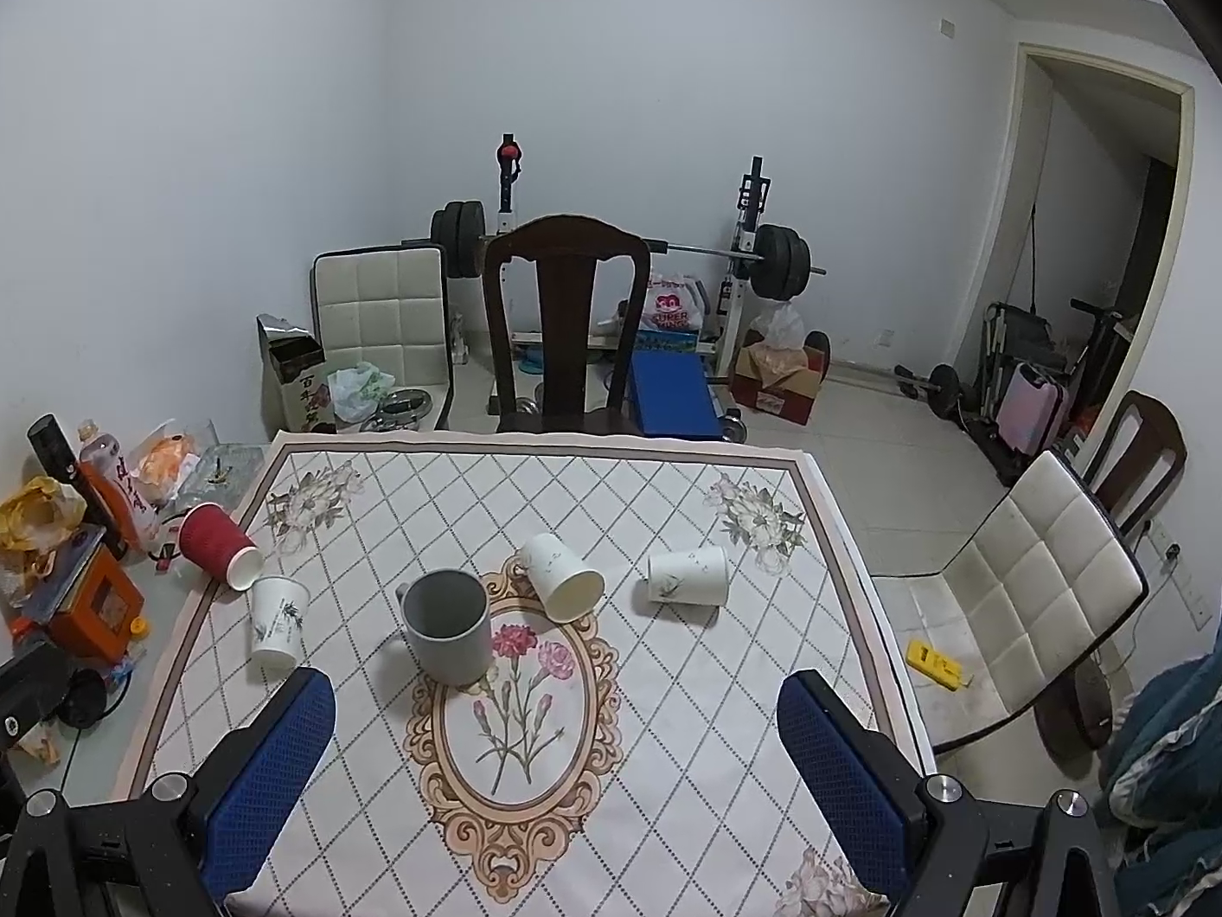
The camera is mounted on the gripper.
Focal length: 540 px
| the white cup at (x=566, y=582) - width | 6.1 cm |
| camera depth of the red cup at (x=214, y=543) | 57.7 cm |
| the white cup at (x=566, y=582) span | 10.3 cm |
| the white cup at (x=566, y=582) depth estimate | 56.0 cm |
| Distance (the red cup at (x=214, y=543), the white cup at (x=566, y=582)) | 44.2 cm |
